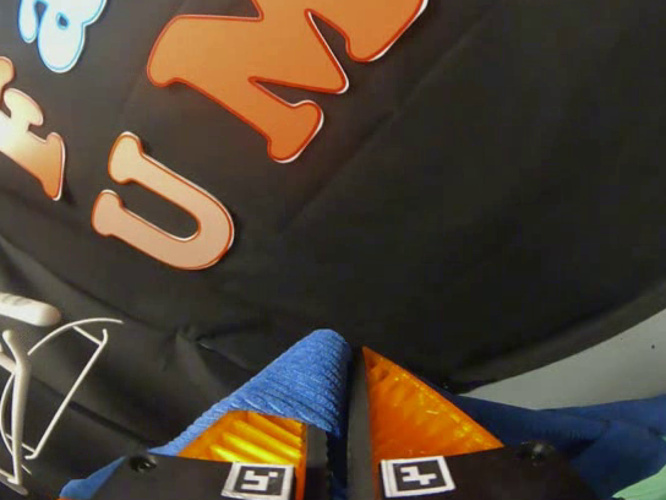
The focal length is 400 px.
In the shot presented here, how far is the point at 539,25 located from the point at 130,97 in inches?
27.46

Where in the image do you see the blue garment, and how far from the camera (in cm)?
(307, 384), 11.2 cm

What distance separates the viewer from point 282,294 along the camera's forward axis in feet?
2.806

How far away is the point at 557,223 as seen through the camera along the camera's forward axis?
70.3 cm

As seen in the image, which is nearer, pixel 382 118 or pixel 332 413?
pixel 332 413

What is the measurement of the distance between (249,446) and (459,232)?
694 mm

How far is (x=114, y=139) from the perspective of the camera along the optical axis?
0.627 metres

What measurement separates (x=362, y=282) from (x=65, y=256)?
746 millimetres

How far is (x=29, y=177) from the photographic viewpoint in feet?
2.299

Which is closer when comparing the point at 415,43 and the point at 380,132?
the point at 415,43

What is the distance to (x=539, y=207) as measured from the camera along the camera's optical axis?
67.9 cm

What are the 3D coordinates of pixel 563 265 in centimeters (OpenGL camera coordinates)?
(51.6, -6.0, -78.1)

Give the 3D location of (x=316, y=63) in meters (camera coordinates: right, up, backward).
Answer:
(-0.024, 0.310, -0.520)

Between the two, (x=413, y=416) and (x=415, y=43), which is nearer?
(x=413, y=416)

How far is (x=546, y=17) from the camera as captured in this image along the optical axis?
1.433 feet

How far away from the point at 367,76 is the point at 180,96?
0.310 m

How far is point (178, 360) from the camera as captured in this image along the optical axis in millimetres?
979

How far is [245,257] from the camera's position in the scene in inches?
31.19
